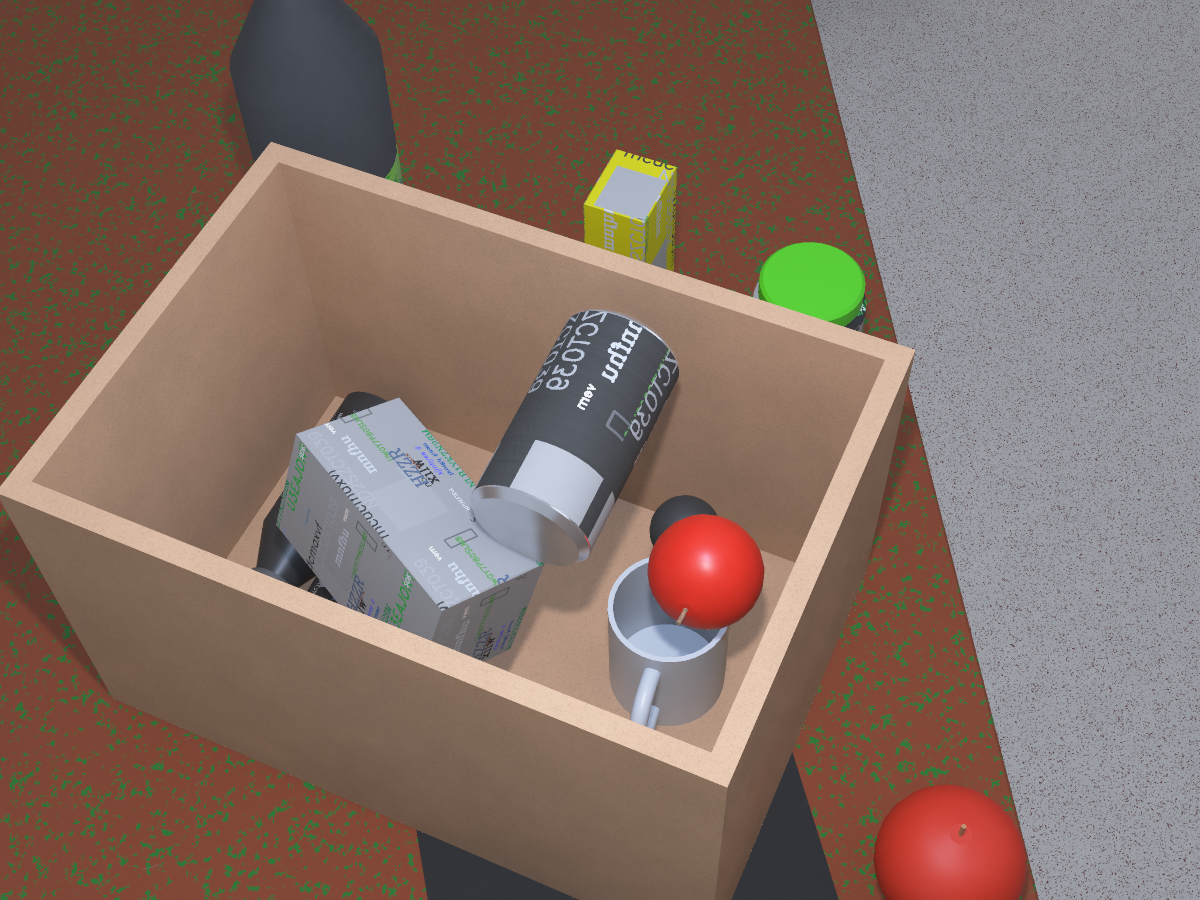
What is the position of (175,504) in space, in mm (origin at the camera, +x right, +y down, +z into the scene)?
(-243, 31, 943)

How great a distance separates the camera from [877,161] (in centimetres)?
239.5

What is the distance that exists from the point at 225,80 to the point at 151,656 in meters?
0.57

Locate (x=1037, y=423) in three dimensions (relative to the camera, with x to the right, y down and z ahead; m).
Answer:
(0.563, -0.034, 2.120)

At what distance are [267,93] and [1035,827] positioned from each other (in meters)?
1.26

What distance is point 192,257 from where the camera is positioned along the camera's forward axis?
2.897 ft

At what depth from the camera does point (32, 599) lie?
1019 mm

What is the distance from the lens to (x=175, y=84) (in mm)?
1285

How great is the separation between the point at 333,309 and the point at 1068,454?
1317 mm

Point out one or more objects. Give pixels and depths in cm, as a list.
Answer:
- can (576, 437): 80.9 cm
- mug (659, 677): 90.3 cm

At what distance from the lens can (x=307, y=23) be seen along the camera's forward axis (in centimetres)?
91.1

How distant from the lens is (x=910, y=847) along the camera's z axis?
0.85 meters

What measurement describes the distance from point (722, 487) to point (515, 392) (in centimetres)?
13.8

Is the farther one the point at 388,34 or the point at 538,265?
the point at 388,34

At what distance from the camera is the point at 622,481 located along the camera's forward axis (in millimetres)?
829

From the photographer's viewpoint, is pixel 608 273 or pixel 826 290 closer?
pixel 608 273

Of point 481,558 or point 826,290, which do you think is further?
point 826,290

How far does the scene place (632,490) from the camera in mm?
1035
